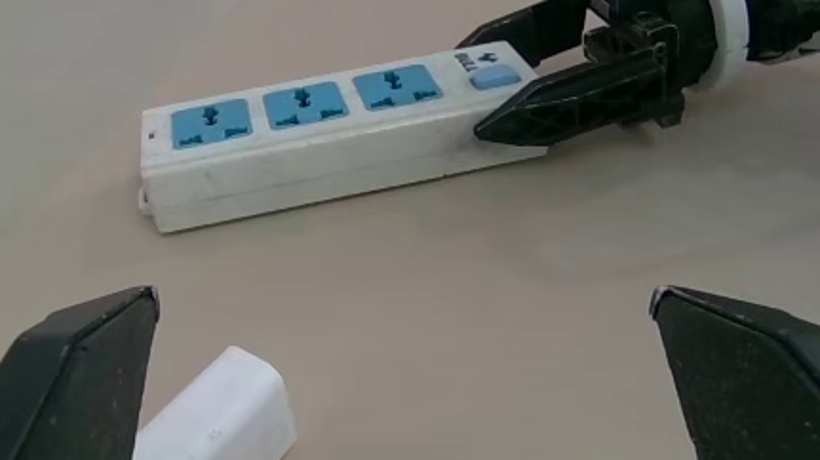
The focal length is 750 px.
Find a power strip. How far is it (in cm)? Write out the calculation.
Pixel: (368, 130)
Edges: (141, 174), (503, 102)
Size in the image = sqrt((503 - 141)^2 + (174 - 102)^2) = 369 px
Actual size: about 15.4 cm
Distance from the camera = focal length * actual size / size in the image = 750 * 15.4 / 369 = 31.3 cm
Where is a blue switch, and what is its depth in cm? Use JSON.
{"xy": [499, 75], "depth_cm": 32.5}
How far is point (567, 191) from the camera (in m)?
0.32
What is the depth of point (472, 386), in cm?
24.5
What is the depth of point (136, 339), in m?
0.10
